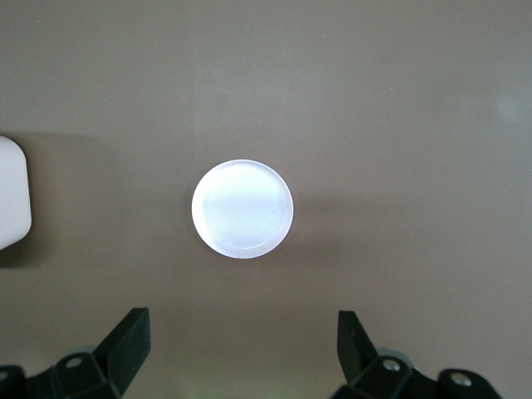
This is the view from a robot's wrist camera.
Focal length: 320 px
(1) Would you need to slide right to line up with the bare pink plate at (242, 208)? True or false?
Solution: False
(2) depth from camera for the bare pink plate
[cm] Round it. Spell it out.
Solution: Sixty centimetres
